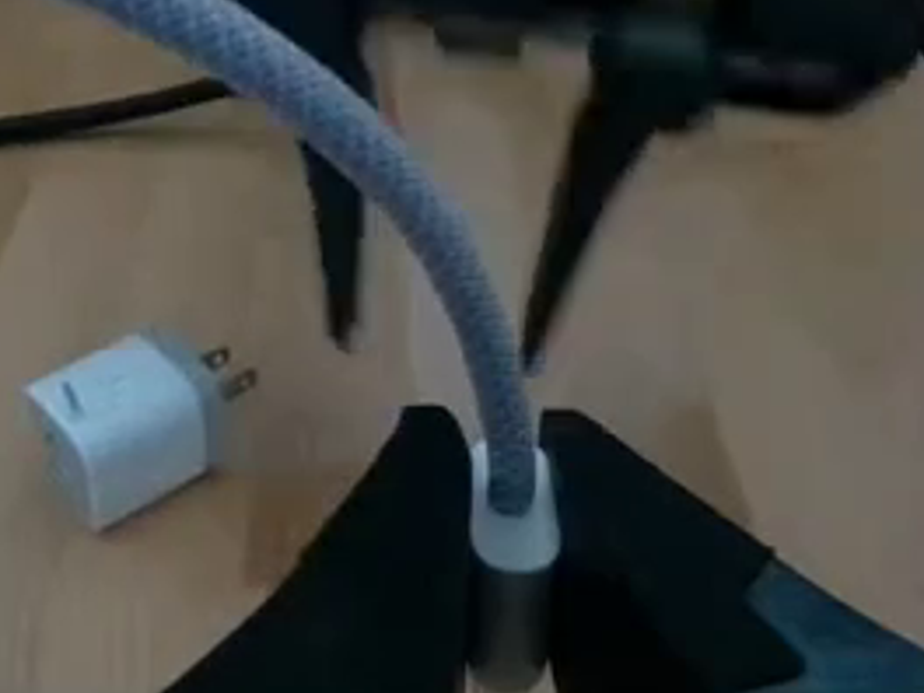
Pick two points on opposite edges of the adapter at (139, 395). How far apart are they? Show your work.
Actual size ~ 3.9 cm
Edges: (114, 344), (185, 485)
Apparent size = sqrt((185 - 114)**2 + (485 - 344)**2) = 158 px
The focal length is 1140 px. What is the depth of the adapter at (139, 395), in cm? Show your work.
Distance from the camera = focal length * actual size / apparent size = 1140 * 3.9 / 158 = 28.1 cm
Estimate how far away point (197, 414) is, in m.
0.278
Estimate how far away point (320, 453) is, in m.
0.304
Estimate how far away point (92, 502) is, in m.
0.266
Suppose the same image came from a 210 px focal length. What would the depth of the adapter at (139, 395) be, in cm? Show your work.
Distance from the camera = focal length * actual size / apparent size = 210 * 3.9 / 158 = 5.2 cm
